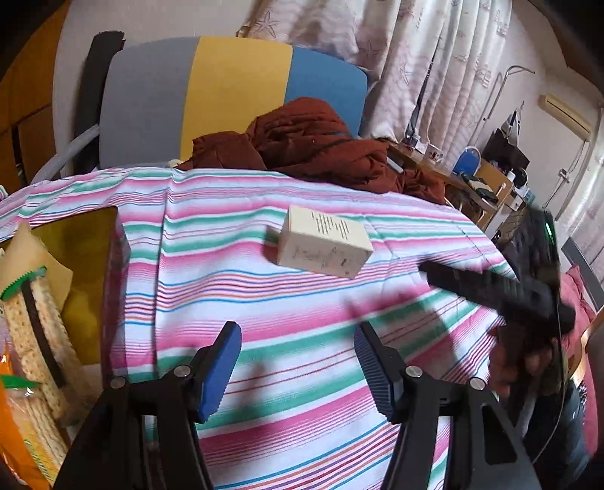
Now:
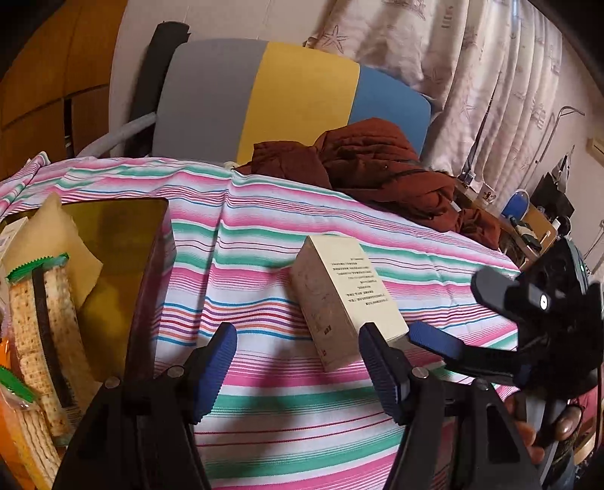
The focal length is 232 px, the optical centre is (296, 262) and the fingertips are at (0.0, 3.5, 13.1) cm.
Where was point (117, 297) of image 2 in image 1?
[87, 299]
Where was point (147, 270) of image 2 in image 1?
[108, 270]
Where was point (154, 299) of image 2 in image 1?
[117, 292]
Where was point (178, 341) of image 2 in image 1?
[142, 323]
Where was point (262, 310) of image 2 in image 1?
[209, 283]
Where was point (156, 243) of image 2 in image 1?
[112, 246]
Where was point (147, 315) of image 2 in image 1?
[113, 306]
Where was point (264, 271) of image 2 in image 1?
[207, 251]
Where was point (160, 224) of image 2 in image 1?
[113, 229]
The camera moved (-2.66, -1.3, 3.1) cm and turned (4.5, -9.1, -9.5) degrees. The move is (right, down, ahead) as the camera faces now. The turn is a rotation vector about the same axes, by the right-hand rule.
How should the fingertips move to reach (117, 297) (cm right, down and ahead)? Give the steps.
Same point in image 1: (87, 299)
Lens distortion: too large to triangulate
Depth ≈ 14.8 cm
Right of the camera ≈ -14.8 cm
Down from the camera ≈ 2.8 cm
Offset = (right, down, depth) - fingertips = (-14.8, 2.8, 14.8) - (0.0, 3.5, 13.1) = (-14.8, -0.7, 1.7) cm
Would the fingertips close on that exact spot? no
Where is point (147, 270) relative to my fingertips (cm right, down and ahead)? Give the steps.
Same point in image 1: (108, 270)
Lens distortion: too large to triangulate
Depth ≈ 12.0 cm
Right of the camera ≈ -9.1 cm
Down from the camera ≈ 0.5 cm
Offset = (right, down, depth) - fingertips = (-9.1, 0.5, 12.0) - (0.0, 3.5, 13.1) = (-9.1, -3.0, -1.1) cm
Would the fingertips close on that exact spot? no
